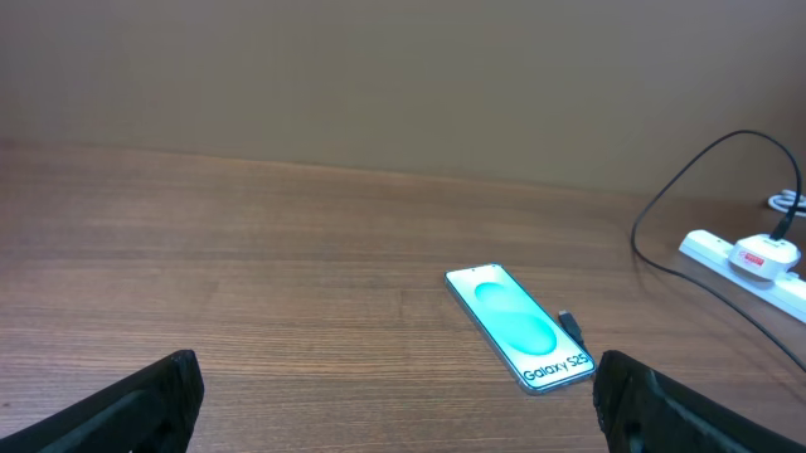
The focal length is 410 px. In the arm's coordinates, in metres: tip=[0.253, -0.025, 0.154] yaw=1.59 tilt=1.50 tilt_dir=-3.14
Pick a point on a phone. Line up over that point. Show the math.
Phone: pixel (547, 360)
Spot straight below the gripper: below the picture
Offset right in the picture ≈ 0.140 m
Offset up in the picture ≈ 0.162 m
Picture right, in the arm's axes = (cos(yaw), sin(yaw)) = (cos(1.59), sin(1.59)) = (-0.019, 1.000)
Picture up, in the arm's axes = (-sin(yaw), cos(yaw)) = (-1.000, -0.019)
Move = offset right * picture right + offset up * picture up = 0.140 * (-0.019, 1.000) + 0.162 * (-1.000, -0.019) = (-0.165, 0.137) m
Target = tip + move = (0.253, -0.025) + (-0.165, 0.137) = (0.088, 0.112) m
Distance to move = sqrt((-0.165)^2 + 0.137^2) = 0.214 m
Already lined up (within 0.02 m)? 0.214 >= 0.02, so no
